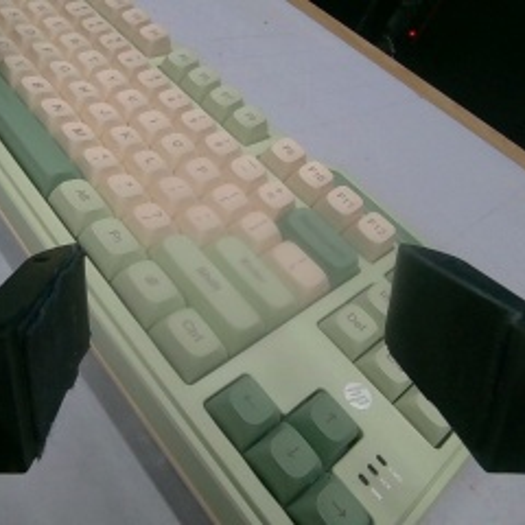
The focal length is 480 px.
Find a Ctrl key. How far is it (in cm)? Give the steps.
Position in the image: (182, 335)
Edge pixels: (168, 315), (208, 370)
Size in pixels = √((208 − 168)² + (370 − 315)²) = 68 px
Actual size ≈ 2.2 cm
Distance from the camera = focal length × actual size ÷ size in pixels = 480 × 2.2 ÷ 68 = 15.5 cm
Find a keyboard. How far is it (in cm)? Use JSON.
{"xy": [132, 162], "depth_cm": 20.6}
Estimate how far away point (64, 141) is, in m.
0.21
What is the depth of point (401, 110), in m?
0.40
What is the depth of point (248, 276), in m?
0.18
